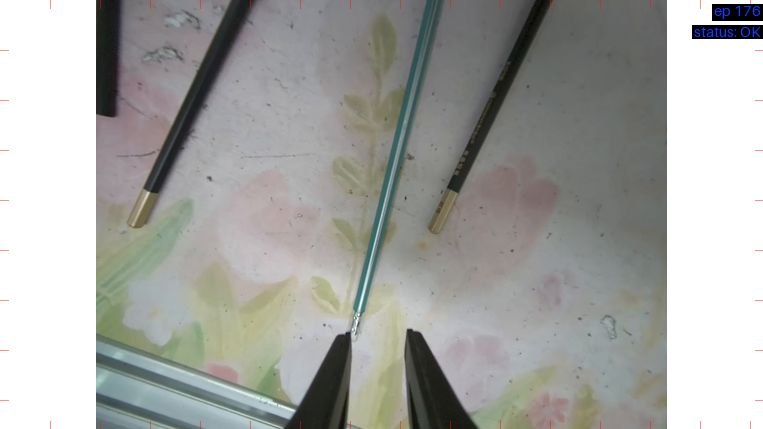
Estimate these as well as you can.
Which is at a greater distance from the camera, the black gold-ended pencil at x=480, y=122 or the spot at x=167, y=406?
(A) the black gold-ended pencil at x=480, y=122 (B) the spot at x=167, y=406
(B) the spot at x=167, y=406
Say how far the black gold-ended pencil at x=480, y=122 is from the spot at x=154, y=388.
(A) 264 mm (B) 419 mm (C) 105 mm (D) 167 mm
(A) 264 mm
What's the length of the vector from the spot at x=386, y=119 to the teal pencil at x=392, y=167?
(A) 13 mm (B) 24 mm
(B) 24 mm
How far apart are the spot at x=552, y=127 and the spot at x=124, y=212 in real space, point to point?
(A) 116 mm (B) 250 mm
(B) 250 mm
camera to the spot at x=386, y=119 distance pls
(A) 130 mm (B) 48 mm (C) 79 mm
(A) 130 mm
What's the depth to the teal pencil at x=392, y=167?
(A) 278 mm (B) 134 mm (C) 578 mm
(B) 134 mm
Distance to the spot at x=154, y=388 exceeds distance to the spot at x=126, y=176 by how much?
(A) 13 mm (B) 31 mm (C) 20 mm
(B) 31 mm
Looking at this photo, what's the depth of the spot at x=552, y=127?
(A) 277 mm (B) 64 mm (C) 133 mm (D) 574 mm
(C) 133 mm
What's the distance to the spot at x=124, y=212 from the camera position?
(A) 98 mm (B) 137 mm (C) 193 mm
(B) 137 mm
